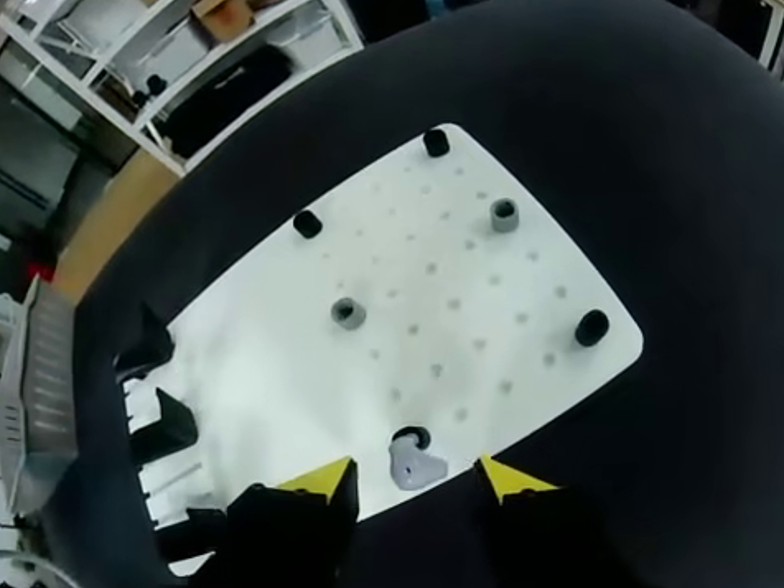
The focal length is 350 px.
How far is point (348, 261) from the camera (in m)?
0.163
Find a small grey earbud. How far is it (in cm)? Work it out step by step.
Pixel: (414, 465)
Edges: (390, 473), (427, 451)
Apparent span = √((427 − 390)² + (473 − 451)²) = 43 px
Actual span ≈ 1.3 cm
Depth = focal length × actual span ÷ apparent span = 350 × 1.3 ÷ 43 = 10.6 cm
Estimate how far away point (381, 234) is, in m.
0.163
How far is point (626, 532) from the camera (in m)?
0.107
